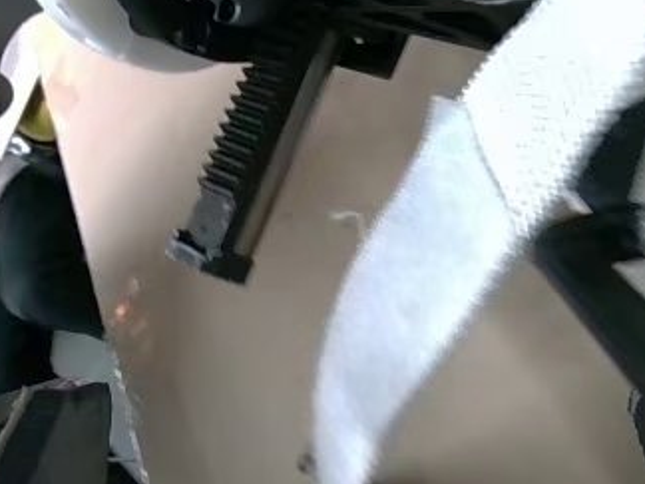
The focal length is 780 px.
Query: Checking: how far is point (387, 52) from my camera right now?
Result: I'd say 0.142 metres.
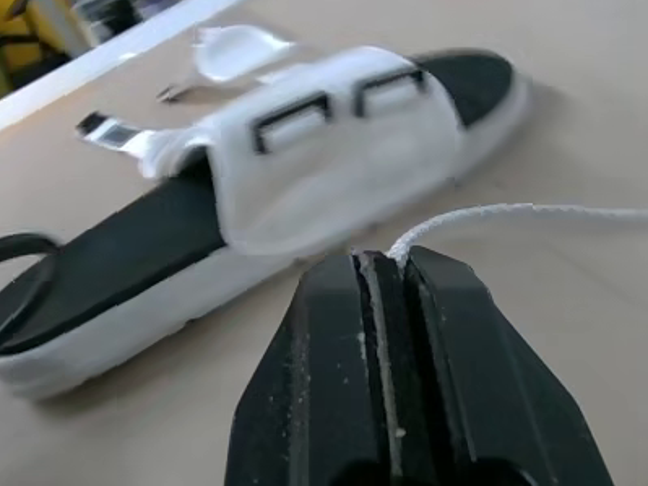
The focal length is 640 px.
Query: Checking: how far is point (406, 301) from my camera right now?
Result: I'd say 0.078 metres.
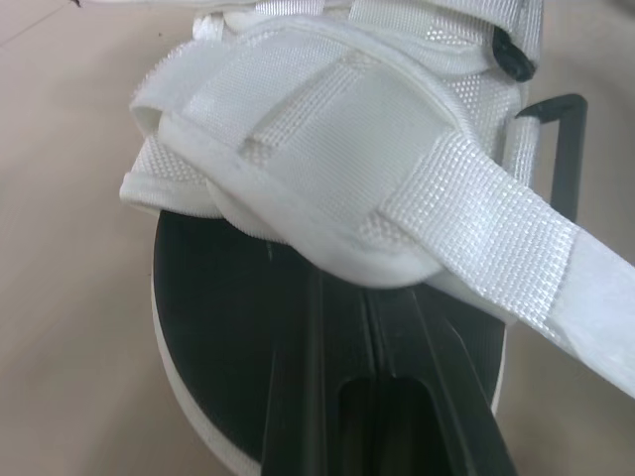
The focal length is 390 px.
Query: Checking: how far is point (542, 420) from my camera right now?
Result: I'd say 0.101 metres.
